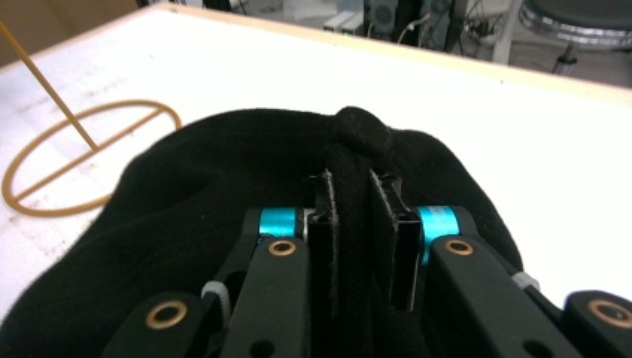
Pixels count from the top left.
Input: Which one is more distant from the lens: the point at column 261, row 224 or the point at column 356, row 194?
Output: point at column 356, row 194
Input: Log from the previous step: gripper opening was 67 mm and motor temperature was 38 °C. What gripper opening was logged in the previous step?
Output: The gripper opening was logged as 67 mm.
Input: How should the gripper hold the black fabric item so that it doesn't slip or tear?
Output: Pinch a fold firmly but gently
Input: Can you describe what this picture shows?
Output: A two-jawed gripper is pinching a fold of a black fabric item on a white table, with a tan ring-shaped stand to the left and equipment in the background.
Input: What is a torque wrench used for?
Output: It is used to tighten bolts or nuts to a specific torque.
